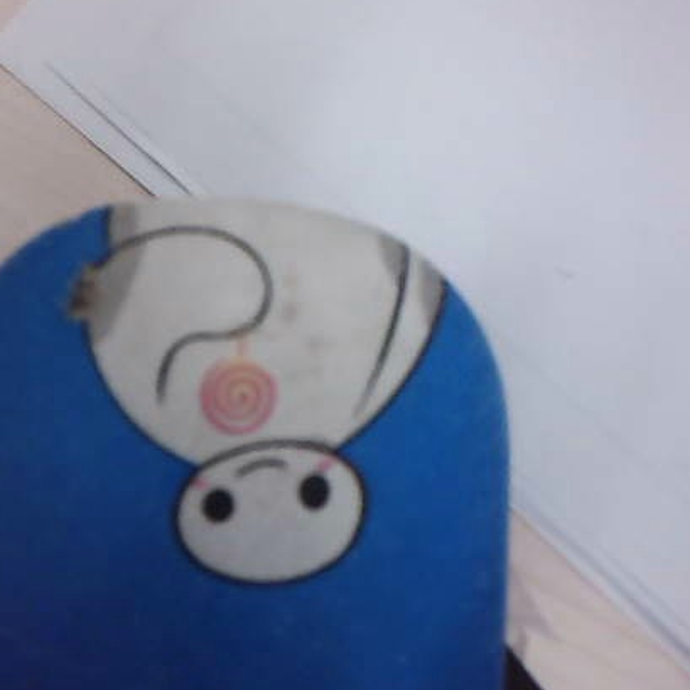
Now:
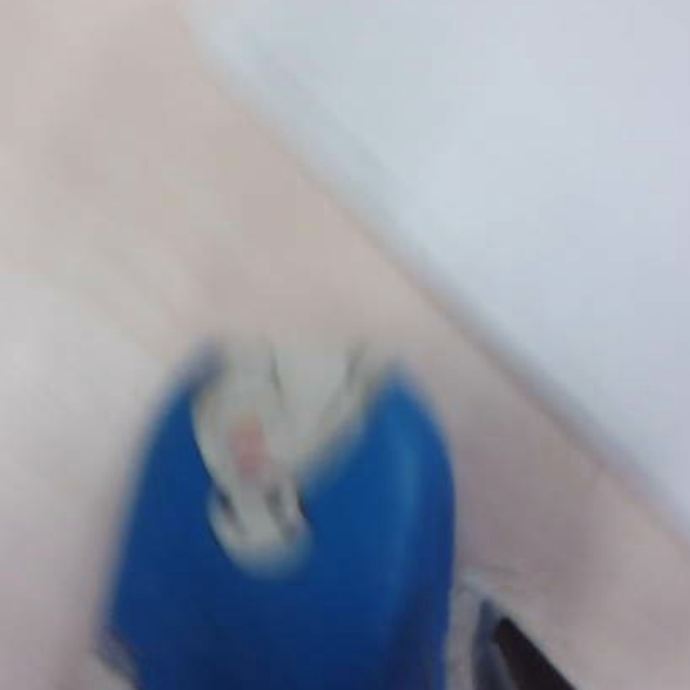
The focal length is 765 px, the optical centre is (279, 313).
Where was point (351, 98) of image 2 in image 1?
[142, 85]
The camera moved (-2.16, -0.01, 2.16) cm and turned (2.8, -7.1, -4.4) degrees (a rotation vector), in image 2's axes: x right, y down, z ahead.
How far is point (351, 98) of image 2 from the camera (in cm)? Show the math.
In image 1: (142, 85)
Lens distortion: small
Corrected for the turn = (142, 85) rotated by (-2.8, 7.1, 4.4) degrees = (255, 122)
Disparity in x = 255 − 351 = -96 px
Pixels from centre = 255 − 279 = -24 px
Depth = (focal length × move right − pixels from centre × move ahead) / disparity = (765 × (-2.16) − (-24) × 2.16) / (-96) = (-1652.4 − (-51.84)) / (-96) = -1600.56 / (-96) = 16.7 cm
